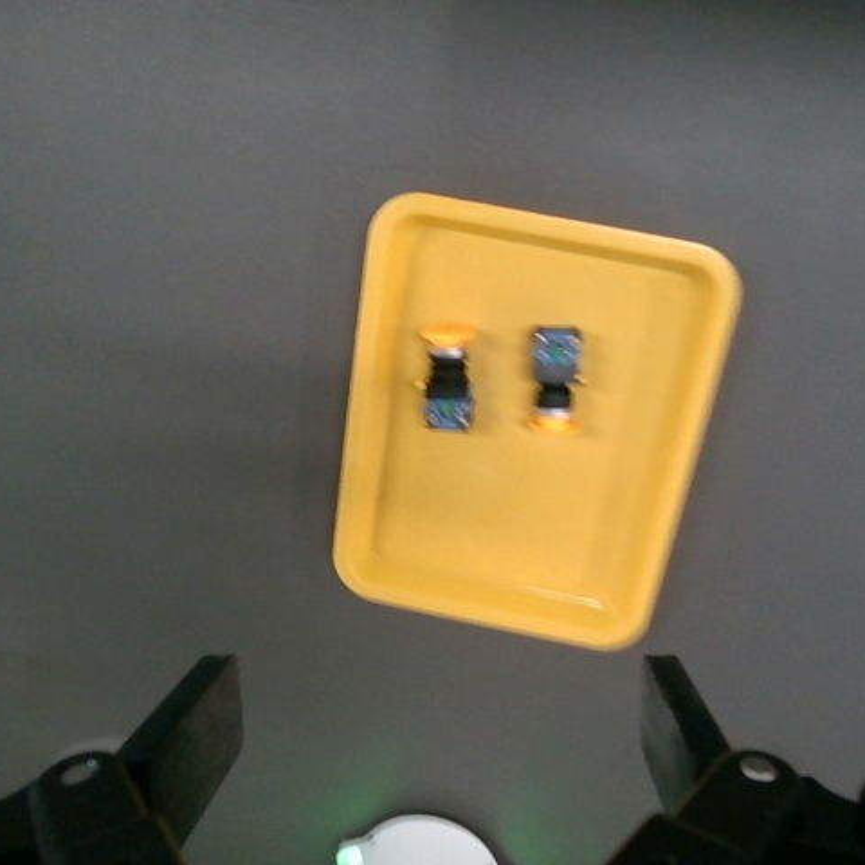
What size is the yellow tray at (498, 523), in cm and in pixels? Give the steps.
True size: about 33.4 cm
Edges: (488, 624), (563, 218)
Size in the image = sqrt((563 - 488)^2 + (624 - 218)^2) = 413 px
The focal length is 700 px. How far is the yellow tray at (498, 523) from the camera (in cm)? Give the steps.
Depth = focal length * true size / size in the image = 700 * 33.4 / 413 = 56.6 cm
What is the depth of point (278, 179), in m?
0.531
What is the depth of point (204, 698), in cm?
13.2
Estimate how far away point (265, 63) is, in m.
0.507
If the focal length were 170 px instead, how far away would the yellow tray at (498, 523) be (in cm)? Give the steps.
Depth = focal length * true size / size in the image = 170 * 33.4 / 413 = 13.7 cm
